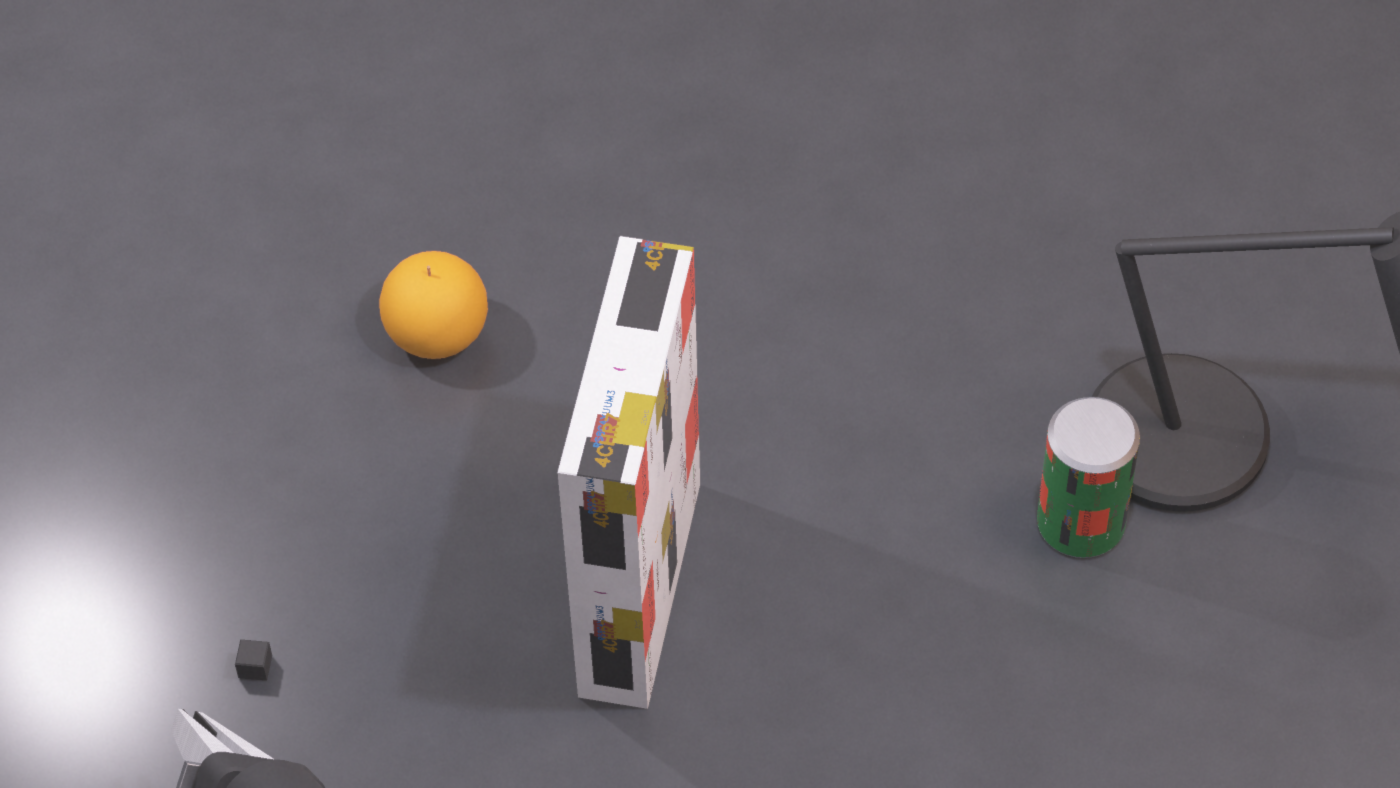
How far does the block at 253,660 lie from the point of view of this shot (metres)? Roughly is fine. Return JSON. Answer: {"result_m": 2.4}
Depth to the can at 1087,476, please. Answer in metres. Roughly is fine. Return JSON. Answer: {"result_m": 2.4}
How much distance lies between the spot at pixel 1128,475 and the box at 631,471, point to point (metres)? Roughly is fine. Return JSON. Answer: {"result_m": 0.4}
